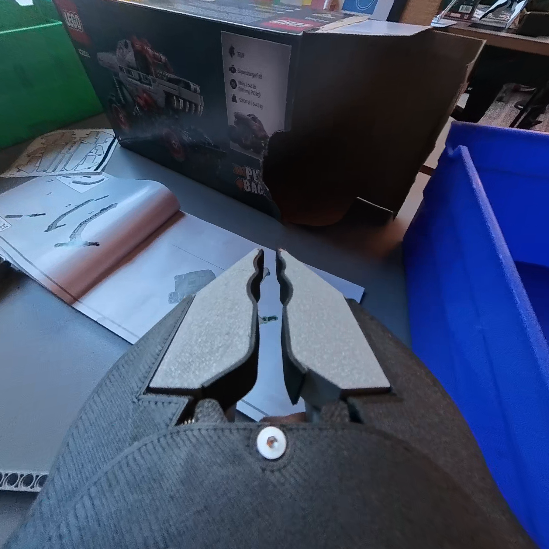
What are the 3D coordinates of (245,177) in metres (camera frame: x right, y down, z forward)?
(-0.029, -0.095, 0.239)

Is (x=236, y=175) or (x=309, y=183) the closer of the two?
(x=236, y=175)

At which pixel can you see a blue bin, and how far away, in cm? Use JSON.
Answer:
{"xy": [500, 314], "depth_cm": 9.6}

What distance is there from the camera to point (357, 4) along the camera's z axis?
22.9 centimetres

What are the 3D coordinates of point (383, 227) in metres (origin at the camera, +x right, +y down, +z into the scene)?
(0.113, -0.049, 0.256)

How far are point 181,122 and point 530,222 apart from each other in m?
0.320

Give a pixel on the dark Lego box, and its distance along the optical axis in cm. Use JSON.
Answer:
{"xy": [200, 87], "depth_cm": 19.7}

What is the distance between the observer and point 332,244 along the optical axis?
239 millimetres

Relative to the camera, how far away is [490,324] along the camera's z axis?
102mm

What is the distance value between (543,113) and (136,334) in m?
3.515

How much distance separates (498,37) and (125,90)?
1446mm

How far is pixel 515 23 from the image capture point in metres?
1.048

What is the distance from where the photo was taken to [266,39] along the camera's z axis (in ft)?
0.494

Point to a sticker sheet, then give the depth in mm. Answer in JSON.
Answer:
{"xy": [64, 153], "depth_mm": 312}

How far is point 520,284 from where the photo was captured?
0.092 metres

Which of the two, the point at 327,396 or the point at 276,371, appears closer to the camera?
the point at 327,396

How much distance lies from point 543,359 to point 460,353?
47mm

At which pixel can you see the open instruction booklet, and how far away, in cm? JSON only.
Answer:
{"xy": [112, 245], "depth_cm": 20.2}

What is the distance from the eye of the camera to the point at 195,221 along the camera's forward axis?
0.807 feet

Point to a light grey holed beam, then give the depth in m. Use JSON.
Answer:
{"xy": [10, 485], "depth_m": 0.124}

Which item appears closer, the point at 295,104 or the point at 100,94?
the point at 295,104

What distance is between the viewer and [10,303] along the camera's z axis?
0.188 metres
